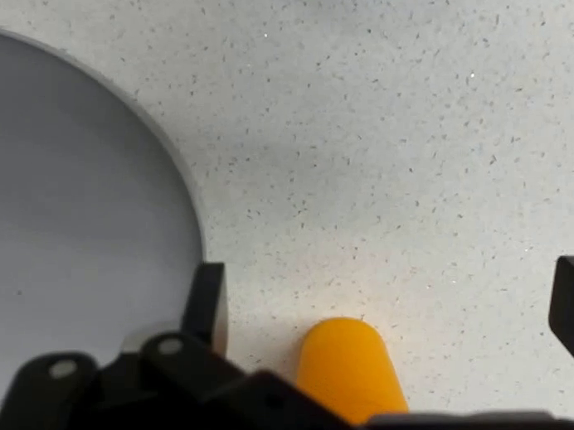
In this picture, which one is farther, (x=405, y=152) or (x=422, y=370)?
(x=422, y=370)

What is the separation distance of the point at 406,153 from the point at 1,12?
23.0cm

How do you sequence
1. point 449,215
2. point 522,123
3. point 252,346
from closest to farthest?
point 522,123
point 449,215
point 252,346

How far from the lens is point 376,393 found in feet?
1.068

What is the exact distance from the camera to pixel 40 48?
12.57 inches

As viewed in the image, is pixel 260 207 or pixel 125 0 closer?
pixel 125 0

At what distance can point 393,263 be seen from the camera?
381 mm

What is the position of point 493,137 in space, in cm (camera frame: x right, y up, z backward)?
(11.4, 4.3, -34.1)

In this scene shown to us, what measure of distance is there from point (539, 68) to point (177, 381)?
0.285 m

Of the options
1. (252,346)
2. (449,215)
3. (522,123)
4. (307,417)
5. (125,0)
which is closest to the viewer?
(307,417)

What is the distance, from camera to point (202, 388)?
100 mm

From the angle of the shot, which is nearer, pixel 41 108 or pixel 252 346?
pixel 41 108

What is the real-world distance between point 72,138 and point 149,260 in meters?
0.087

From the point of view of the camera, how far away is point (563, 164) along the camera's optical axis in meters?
0.348

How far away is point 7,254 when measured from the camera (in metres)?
0.379

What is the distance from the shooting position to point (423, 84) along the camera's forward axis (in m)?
0.328

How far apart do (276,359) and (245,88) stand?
0.191 meters

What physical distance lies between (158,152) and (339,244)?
4.82 inches

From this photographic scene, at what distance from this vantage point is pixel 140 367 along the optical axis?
0.369ft

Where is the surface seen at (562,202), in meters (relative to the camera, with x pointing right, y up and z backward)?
(0.161, 0.007, -0.358)

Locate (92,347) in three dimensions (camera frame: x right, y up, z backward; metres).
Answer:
(-0.131, -0.090, -0.407)

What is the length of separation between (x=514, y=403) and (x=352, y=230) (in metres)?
0.184

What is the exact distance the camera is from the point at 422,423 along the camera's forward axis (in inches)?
3.85
